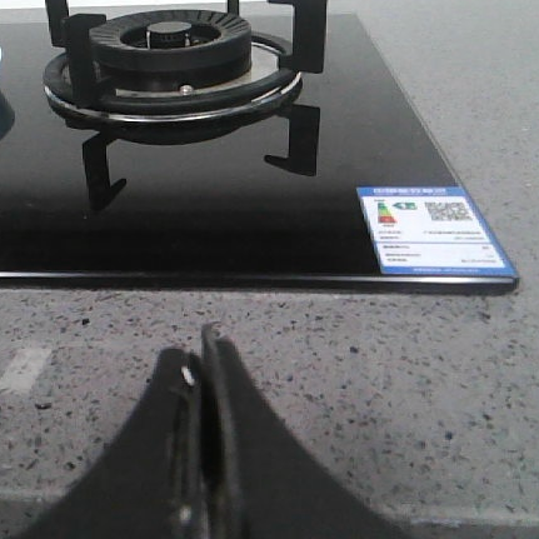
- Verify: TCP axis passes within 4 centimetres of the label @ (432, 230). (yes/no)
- No.
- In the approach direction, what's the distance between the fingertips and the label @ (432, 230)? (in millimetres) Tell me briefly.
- For the fingertips to be even with the label @ (432, 230), the arm must advance 134 millimetres.
